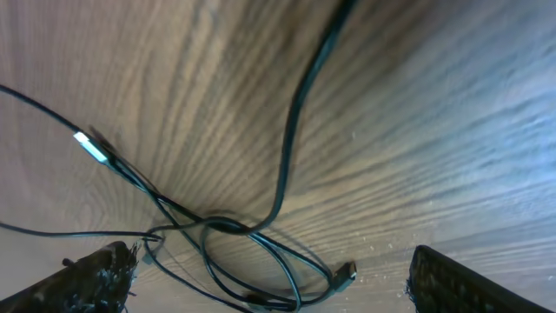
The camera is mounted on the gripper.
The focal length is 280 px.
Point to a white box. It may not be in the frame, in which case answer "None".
None
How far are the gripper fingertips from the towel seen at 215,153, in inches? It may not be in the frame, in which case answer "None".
None
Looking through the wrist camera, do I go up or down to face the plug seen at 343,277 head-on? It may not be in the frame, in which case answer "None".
Down.
